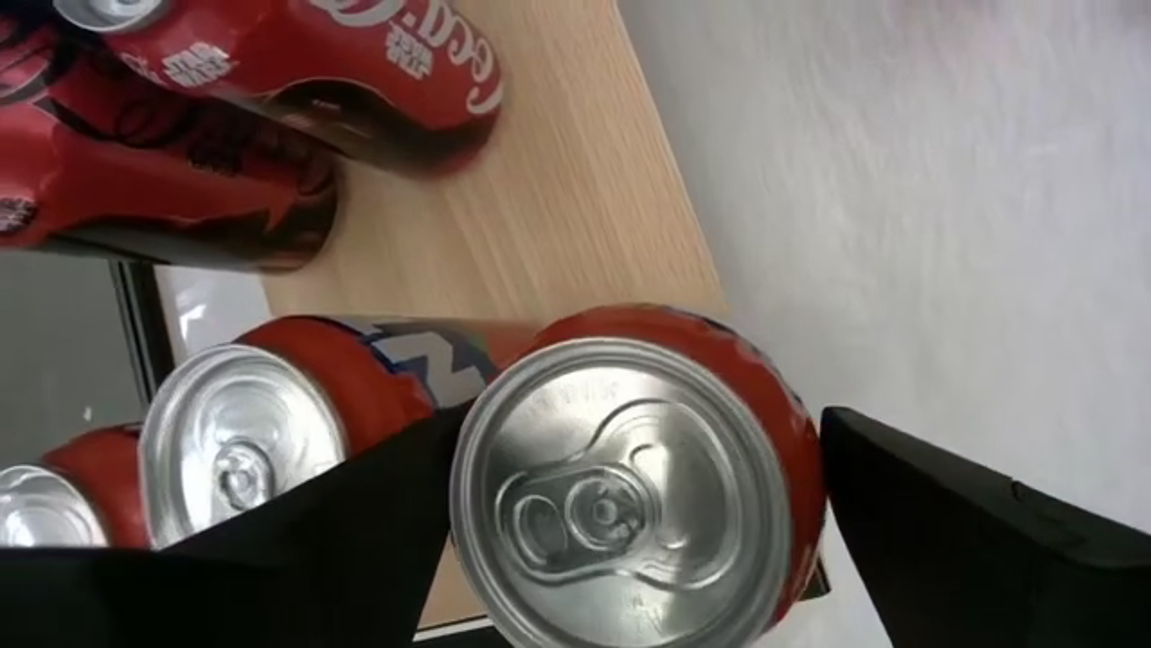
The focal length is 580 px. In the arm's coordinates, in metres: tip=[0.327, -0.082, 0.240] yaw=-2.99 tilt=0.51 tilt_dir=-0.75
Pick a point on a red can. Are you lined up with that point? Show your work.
Red can: at (628, 485)
Spot straight below the gripper: (634, 431)
Error right in the image: about 0.004 m
Error up in the image: about -0.005 m
Image right, in the arm's axes = (cos(yaw), sin(yaw)) = (cos(-2.99), sin(-2.99)) = (-0.989, -0.151)
Image up, in the arm's axes = (-sin(yaw), cos(yaw)) = (0.151, -0.989)
Move = error right * image right + error up * image up = 0.004 * (-0.989, -0.151) + (-0.005) * (0.151, -0.989) = (-0.005, 0.004) m
Target = tip + move = (0.327, -0.082) + (-0.005, 0.004) = (0.322, -0.078) m
Length of the move = sqrt((-0.005)^2 + 0.004^2) = 0.006 m
Lined up (within 0.02 m)? 0.006 < 0.02, so yes
